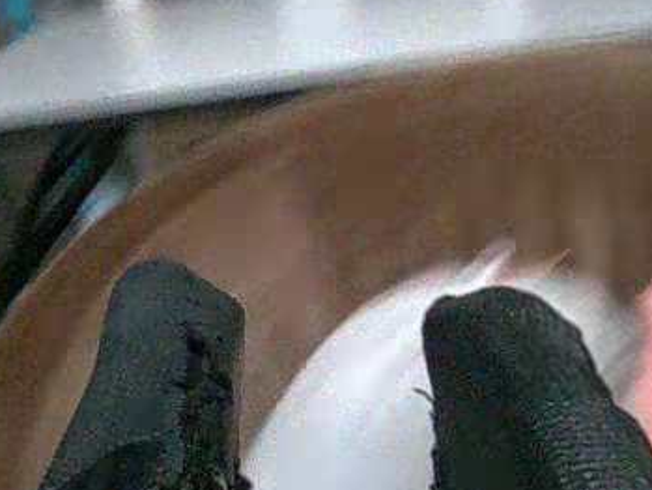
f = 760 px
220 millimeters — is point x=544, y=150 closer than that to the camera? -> No
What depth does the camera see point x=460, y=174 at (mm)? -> About 535 millimeters
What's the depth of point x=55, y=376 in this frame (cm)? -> About 43 centimeters
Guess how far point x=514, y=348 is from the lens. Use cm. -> About 8 centimeters
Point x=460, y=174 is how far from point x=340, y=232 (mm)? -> About 92 millimeters
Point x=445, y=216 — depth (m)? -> About 0.53 meters
